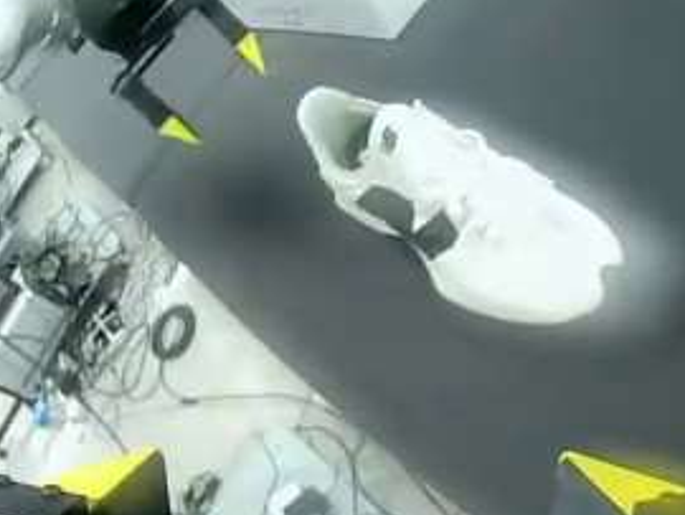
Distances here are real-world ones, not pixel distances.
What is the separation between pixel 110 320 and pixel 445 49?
5.651ft

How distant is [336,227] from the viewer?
20.62 inches

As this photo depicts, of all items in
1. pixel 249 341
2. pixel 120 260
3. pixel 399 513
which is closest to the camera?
pixel 399 513

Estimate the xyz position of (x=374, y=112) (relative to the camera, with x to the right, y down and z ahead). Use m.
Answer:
(0.027, -0.126, 0.457)

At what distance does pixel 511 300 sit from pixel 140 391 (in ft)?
5.275

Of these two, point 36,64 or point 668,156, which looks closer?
point 668,156

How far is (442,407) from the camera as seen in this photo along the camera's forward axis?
15.32 inches

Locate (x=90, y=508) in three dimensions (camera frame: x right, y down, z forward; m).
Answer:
(-0.046, 0.044, 0.081)

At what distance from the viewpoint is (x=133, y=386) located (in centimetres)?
171.5

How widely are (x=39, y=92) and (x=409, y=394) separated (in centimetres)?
149.7

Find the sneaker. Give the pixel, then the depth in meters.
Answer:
(465, 204), 0.354 meters

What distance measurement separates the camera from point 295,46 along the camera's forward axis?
719mm

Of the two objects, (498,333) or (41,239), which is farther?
(41,239)

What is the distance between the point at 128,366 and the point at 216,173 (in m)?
1.350

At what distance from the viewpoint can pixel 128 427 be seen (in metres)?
1.646

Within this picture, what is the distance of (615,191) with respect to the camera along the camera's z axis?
1.294ft

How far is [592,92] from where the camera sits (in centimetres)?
44.7

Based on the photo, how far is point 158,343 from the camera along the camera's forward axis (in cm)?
174.1
